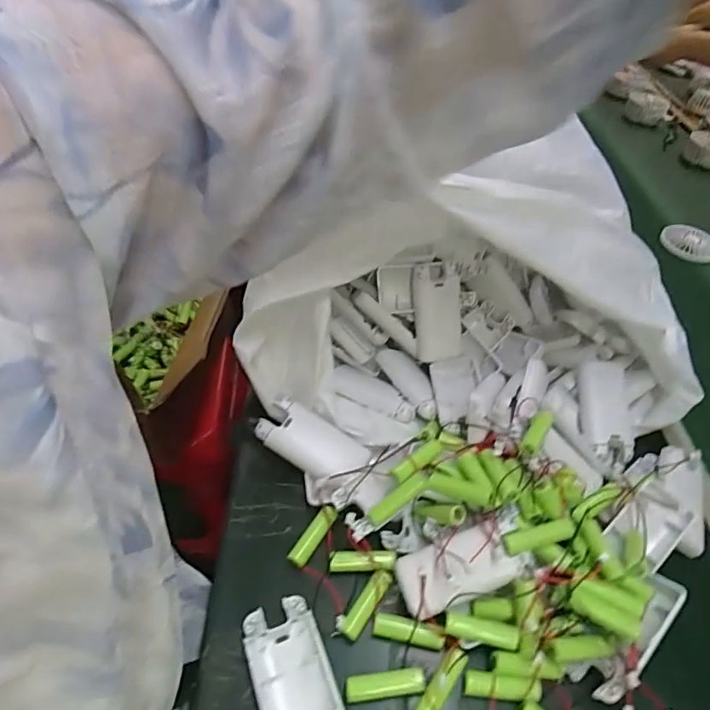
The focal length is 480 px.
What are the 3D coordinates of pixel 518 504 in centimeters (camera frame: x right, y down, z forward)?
(12.3, 11.2, 34.1)

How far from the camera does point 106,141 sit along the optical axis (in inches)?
6.68

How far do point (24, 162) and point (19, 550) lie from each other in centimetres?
11.5

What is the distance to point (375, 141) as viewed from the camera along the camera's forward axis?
24.3cm

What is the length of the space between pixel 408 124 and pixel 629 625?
0.33 metres

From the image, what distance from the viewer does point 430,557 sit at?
32.6 centimetres

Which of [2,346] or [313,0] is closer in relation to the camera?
[2,346]

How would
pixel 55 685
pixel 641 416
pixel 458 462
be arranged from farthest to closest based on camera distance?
pixel 641 416 → pixel 458 462 → pixel 55 685

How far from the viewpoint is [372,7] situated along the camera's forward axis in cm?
22.4

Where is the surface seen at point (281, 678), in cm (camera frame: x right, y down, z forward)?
(-4.6, 21.4, 30.6)

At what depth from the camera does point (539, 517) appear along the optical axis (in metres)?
0.33

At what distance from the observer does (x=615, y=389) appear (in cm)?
43.5

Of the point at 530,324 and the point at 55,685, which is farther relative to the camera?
the point at 530,324

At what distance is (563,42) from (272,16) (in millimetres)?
131

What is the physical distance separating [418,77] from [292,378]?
0.26m

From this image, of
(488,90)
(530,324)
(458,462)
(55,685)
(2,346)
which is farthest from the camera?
(530,324)

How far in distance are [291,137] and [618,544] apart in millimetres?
368

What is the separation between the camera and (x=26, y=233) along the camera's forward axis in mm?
163

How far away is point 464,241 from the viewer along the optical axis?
1.612ft

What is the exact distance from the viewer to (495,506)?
1.104ft

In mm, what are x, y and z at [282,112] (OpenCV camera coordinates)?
(-26, -92, 200)

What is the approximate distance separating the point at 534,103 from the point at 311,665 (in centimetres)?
35.6

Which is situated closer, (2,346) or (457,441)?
(2,346)
